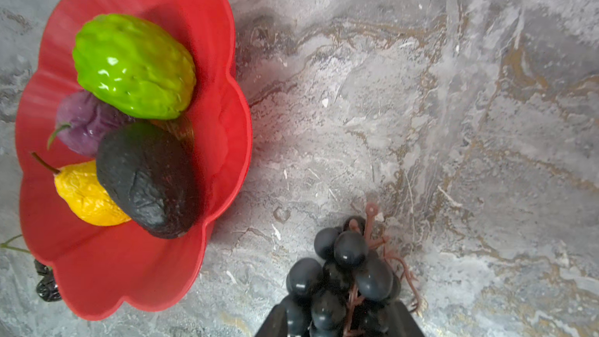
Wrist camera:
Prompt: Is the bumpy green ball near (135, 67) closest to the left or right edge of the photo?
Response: left

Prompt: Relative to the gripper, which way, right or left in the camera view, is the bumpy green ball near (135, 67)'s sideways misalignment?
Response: left

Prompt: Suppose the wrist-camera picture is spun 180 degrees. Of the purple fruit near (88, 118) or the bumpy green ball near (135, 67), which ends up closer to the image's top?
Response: the purple fruit

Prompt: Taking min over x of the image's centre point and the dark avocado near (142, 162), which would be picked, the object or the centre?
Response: the object

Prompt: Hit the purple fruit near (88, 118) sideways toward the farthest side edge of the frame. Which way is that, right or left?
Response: right

